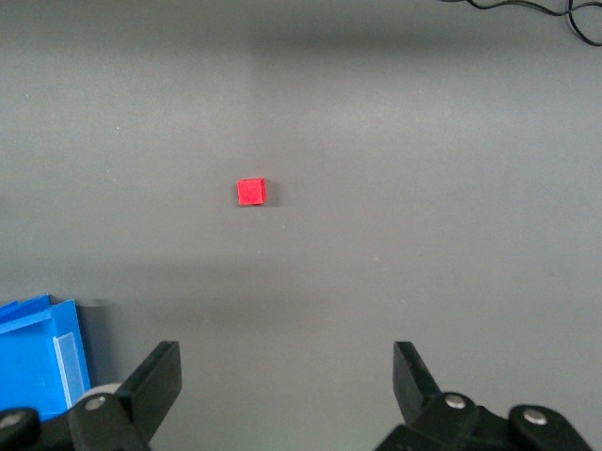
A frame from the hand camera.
How far does the blue bin located at x=42, y=357 lie from the point of view of this shot? No need to be exact. Use a full sentence. -> The blue bin located at x=42, y=357 has a depth from the camera of 25 inches.
How far off is the red cube located at x=251, y=193 from whoever took this picture? No need to be exact. Use a full sentence. -> Measured from the camera, the red cube located at x=251, y=193 is 22 inches away.
distance camera pixel x=552, y=185
No need to be exact. Use a full sentence. -> The distance from the camera to pixel x=552, y=185 is 22 inches.
How much distance separates the camera from pixel x=72, y=149? No need to be exact. Use a full sentence. -> The photo places pixel x=72, y=149 at a depth of 23 inches.
What's the z-distance of pixel x=182, y=111 from the camera? No need to be exact. Use a full sentence. -> The camera depth at pixel x=182, y=111 is 22 inches.
Can you tell how far pixel x=575, y=281 is from the camera? No need to be exact. Use a full sentence. -> The distance between the lens and pixel x=575, y=281 is 23 inches.
Guess how far pixel x=256, y=104 is from the lens. No need to be exact. Use a full sentence. -> The camera sees pixel x=256, y=104 at a depth of 22 inches.
From this vantage point, how far off is pixel x=252, y=291? No need to be exact. Use a full sentence. -> Looking through the camera, pixel x=252, y=291 is about 24 inches away.
